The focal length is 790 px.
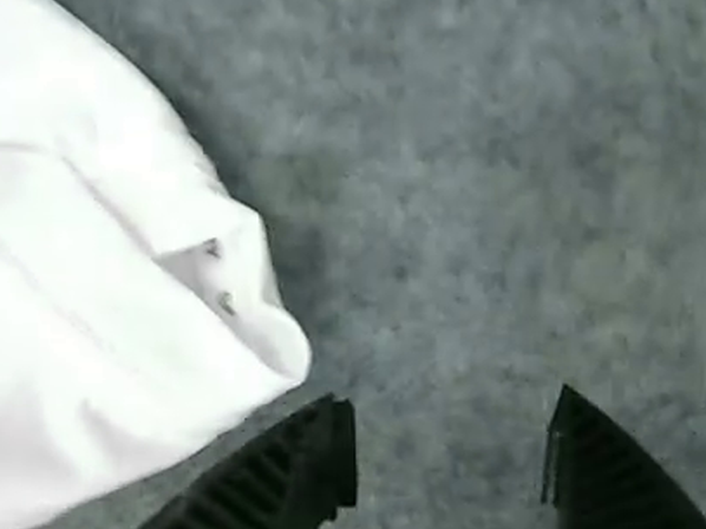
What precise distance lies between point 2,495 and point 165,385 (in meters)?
0.046

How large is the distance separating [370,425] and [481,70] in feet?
0.288

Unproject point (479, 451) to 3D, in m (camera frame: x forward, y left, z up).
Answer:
(0.195, -0.032, -0.047)

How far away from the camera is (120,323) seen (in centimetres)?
17.7

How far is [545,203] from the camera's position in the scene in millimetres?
178

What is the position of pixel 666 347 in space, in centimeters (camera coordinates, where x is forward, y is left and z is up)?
(19.0, -7.7, -2.0)

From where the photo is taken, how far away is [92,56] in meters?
0.168

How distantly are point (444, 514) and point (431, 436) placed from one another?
0.076ft

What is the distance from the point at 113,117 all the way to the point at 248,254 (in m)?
0.040

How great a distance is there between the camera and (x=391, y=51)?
16.9 centimetres

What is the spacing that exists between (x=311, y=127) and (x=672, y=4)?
3.19 inches

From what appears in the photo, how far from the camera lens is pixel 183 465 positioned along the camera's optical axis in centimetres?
19.4

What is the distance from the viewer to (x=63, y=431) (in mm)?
182

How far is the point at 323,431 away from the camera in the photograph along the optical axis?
0.121 m

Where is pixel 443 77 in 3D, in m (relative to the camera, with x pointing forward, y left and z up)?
(0.171, -0.019, 0.040)

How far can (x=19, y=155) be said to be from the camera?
0.569 feet

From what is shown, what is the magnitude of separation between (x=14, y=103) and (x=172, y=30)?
0.119ft

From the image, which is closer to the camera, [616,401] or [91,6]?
[91,6]

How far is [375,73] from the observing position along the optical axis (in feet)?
0.559

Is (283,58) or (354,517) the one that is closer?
(283,58)
